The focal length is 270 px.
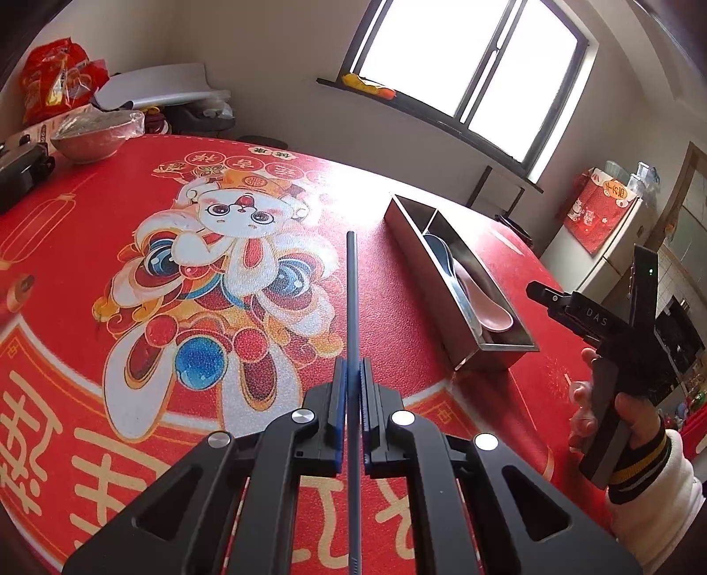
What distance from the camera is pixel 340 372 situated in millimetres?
108

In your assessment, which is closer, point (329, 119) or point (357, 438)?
point (357, 438)

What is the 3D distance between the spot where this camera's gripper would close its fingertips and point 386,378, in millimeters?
70

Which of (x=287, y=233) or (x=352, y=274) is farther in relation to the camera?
(x=287, y=233)

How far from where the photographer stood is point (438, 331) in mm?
249

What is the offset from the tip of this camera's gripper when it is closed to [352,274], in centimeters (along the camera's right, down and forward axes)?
(0.1, -4.6, 1.4)

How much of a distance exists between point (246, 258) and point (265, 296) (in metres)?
0.049

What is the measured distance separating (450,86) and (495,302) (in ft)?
4.735

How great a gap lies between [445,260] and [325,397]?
0.265m

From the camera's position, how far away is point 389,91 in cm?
98.0

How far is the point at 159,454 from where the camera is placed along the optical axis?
9.7 centimetres

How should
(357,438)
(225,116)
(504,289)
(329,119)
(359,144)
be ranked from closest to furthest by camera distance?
1. (357,438)
2. (504,289)
3. (225,116)
4. (329,119)
5. (359,144)

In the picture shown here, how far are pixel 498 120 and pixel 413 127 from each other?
65.5 cm

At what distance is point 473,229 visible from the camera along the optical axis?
0.553 meters

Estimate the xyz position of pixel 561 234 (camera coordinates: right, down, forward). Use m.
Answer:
(1.502, -0.428, 1.483)

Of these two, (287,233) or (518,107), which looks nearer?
(287,233)

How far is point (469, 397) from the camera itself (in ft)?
0.661

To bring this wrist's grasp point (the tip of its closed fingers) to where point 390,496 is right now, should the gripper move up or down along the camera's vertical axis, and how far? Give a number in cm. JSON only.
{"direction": "down", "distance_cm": 8.3}

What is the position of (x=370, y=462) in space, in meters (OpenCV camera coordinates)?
(0.006, 0.050, 0.070)

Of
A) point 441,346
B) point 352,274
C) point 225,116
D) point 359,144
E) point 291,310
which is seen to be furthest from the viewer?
point 359,144

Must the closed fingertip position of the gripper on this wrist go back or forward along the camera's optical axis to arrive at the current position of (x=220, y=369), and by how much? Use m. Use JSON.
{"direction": "forward", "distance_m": 0.020}

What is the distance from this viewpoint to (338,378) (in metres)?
0.104

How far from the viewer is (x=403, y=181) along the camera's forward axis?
1327 millimetres

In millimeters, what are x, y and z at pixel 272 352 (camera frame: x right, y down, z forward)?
(-53, 39, 175)

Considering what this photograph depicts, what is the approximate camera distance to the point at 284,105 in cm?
97.6

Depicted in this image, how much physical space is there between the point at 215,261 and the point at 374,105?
3.927 ft

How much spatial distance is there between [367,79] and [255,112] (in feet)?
1.864
